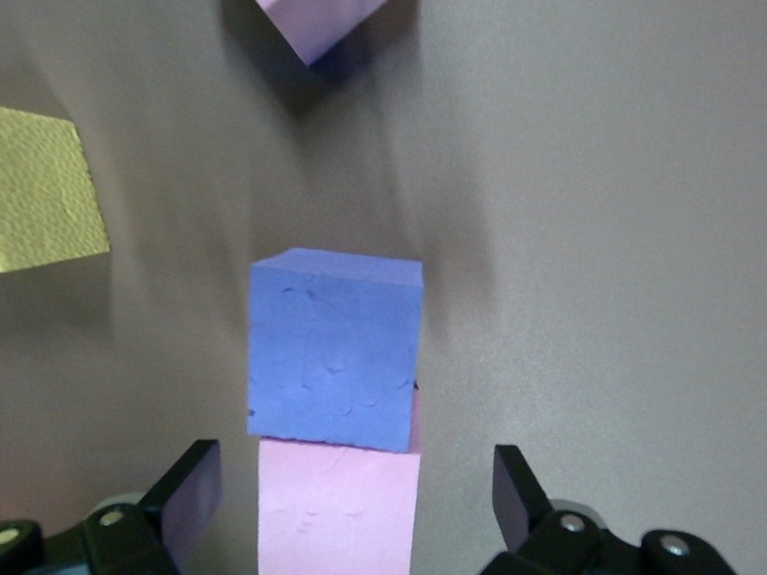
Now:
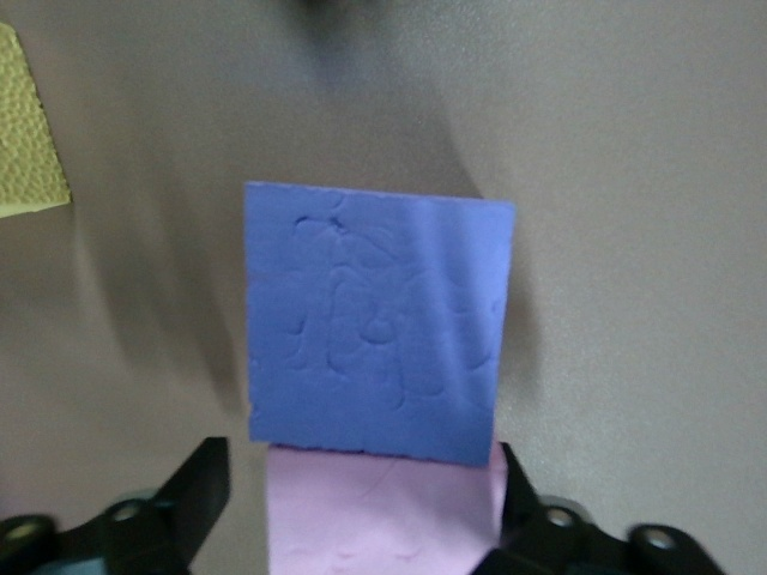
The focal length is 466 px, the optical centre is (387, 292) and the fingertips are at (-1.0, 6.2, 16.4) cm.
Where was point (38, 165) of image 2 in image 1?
[89, 226]
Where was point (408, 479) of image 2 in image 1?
[355, 460]
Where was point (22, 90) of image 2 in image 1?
[78, 168]
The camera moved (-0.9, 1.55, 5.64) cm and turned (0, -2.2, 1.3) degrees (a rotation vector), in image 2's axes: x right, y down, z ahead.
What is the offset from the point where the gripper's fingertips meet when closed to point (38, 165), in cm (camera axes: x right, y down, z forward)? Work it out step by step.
Match in image 1: (89, 226)
Lens distortion: small
Without the rotation = (89, 226) rotated by (0, 2.2, -1.3) degrees = (112, 234)
Parallax in x = 112 - 38 = 74 px
Pixels from centre = 112 - 387 = -275 px
Depth = (focal length * move right - pixels from centre * move ahead) / parallax = (466 * (-0.9) - (-275) * 5.64) / 74 = (-419.4 - (-1551)) / 74 = 1131.6 / 74 = 15.3 cm
Right of the camera = (x - centre x) * depth / focal length = (38 - 387) * 15.3 / 466 = -11.5 cm
Down from the camera = (y - centre y) * depth / focal length = (165 - 292) * 15.3 / 466 = -4.2 cm
From the fingertips = (right, down, depth) - fingertips = (-11.5, -4.2, 15.3) - (-1.0, 6.2, 16.4) = (-10.5, -10.4, -1.1) cm
Between the fingers? no
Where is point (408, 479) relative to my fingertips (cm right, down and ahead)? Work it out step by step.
Match in image 1: (355, 460)
Lens distortion: small
Without the rotation = (355, 460) rotated by (0, 2.2, -1.3) degrees = (377, 460)
Parallax in x = 377 - 408 = -31 px
Pixels from centre = 377 - 387 = -10 px
Depth = (focal length * move right - pixels from centre * move ahead) / parallax = (466 * (-0.9) - (-10) * 5.64) / (-31) = (-419.4 - (-56.4)) / (-31) = -363 / (-31) = 11.7 cm
Right of the camera = (x - centre x) * depth / focal length = (408 - 387) * 11.7 / 466 = 0.5 cm
Down from the camera = (y - centre y) * depth / focal length = (479 - 292) * 11.7 / 466 = 4.7 cm
From the fingertips = (right, down, depth) - fingertips = (0.5, 4.7, 11.7) - (-1.0, 6.2, 16.4) = (1.5, -1.5, -4.7) cm
Between the fingers? no
